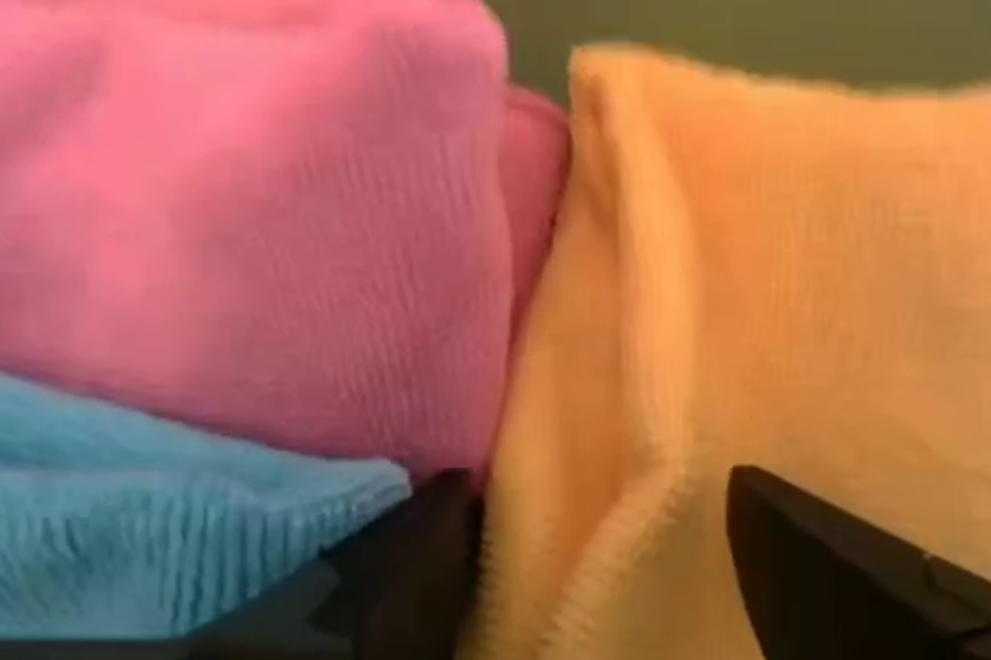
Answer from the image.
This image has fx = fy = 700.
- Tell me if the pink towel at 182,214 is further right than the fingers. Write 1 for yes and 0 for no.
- 0
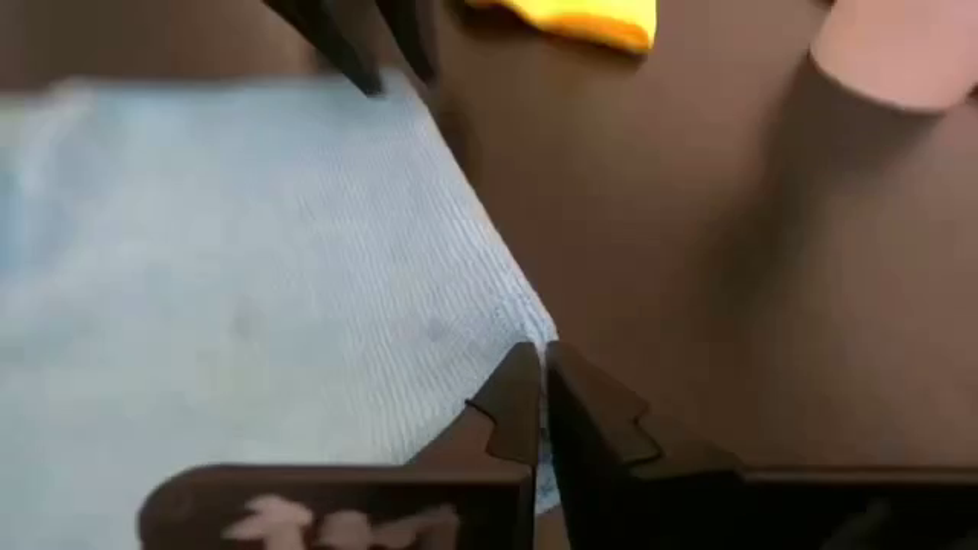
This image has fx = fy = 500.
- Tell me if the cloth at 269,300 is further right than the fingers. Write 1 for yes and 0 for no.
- 0
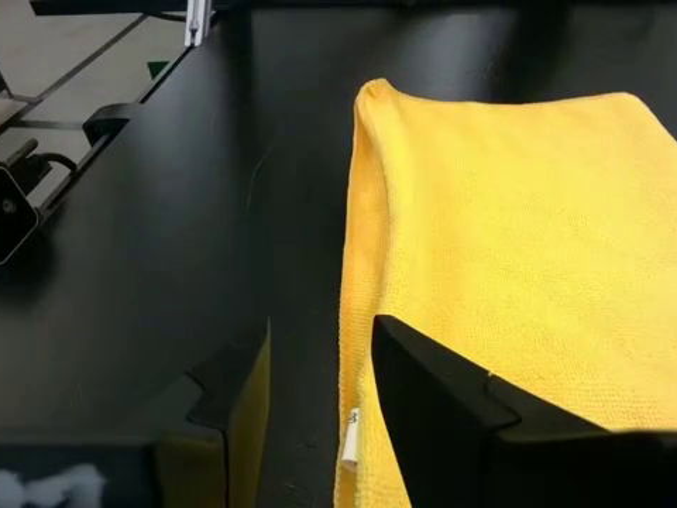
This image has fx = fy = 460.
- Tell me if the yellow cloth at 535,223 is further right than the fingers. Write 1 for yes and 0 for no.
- 1
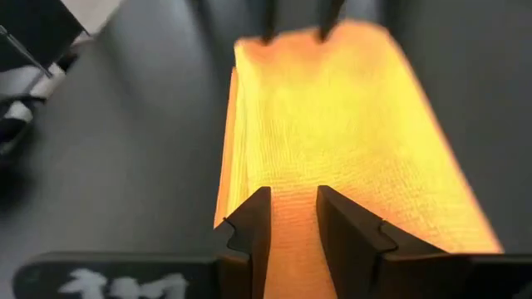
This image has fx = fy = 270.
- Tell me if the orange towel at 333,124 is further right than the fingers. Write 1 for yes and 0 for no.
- 1
